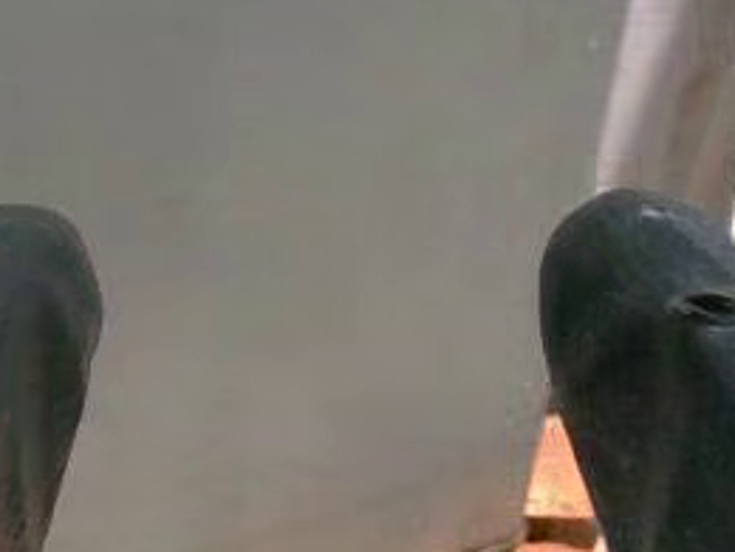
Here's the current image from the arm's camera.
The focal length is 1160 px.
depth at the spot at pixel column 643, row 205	9.4 cm
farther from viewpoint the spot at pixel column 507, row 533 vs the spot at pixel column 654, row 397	the spot at pixel column 507, row 533
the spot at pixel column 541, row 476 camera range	84.7 cm
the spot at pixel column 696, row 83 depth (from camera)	106.8 cm
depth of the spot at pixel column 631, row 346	8.6 cm
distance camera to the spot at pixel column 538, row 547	81.5 cm
